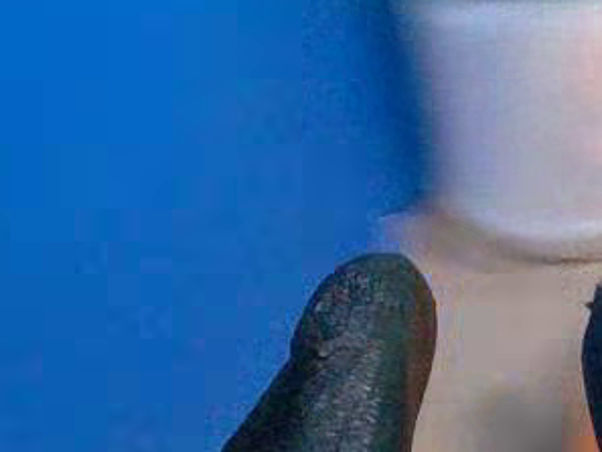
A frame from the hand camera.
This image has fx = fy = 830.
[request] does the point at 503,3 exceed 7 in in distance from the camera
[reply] yes
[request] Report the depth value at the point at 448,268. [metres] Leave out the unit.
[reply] 0.316
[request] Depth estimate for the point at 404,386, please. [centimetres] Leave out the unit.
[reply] 7.5
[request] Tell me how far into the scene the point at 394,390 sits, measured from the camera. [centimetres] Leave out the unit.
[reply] 7.3
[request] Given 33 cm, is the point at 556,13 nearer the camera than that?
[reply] yes
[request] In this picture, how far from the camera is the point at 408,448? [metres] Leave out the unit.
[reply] 0.071
